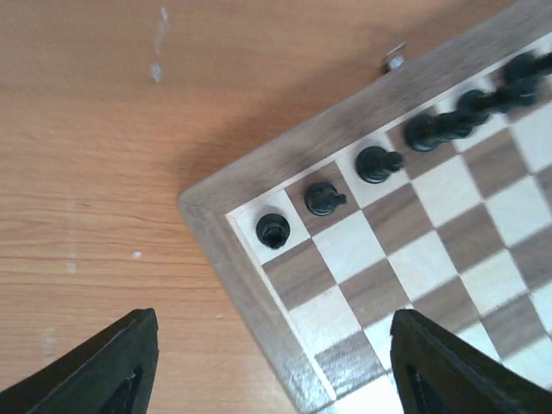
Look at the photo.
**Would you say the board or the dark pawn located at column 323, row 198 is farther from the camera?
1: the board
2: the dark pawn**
1

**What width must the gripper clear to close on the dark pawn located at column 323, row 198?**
17 millimeters

